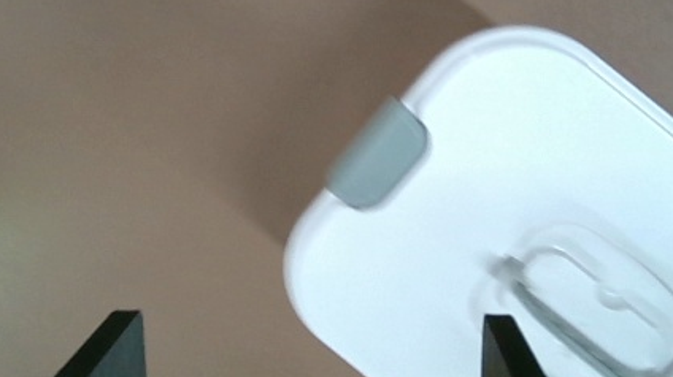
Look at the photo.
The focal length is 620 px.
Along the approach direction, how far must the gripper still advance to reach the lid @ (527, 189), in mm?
179
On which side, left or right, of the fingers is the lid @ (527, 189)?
right
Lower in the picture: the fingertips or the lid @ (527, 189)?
the fingertips
